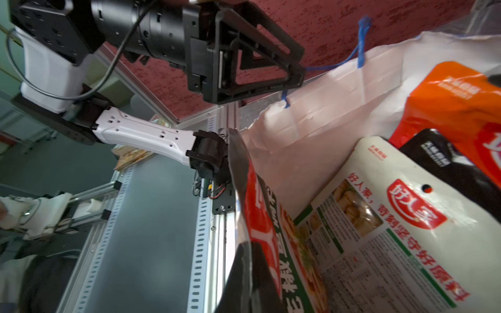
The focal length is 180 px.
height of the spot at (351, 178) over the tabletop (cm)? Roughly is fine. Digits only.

13

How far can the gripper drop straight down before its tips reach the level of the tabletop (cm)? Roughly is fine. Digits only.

29

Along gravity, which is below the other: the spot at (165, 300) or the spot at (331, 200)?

spot at (165, 300)

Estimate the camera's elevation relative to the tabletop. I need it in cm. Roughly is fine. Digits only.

39

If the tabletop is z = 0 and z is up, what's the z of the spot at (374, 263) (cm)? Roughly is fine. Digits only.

11

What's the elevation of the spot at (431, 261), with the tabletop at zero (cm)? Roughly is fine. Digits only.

14

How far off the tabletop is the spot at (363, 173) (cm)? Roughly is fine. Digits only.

14

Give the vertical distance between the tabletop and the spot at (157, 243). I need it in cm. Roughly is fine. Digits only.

0

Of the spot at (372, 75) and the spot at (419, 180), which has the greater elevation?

spot at (372, 75)

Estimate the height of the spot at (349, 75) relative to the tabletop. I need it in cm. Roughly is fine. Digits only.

26

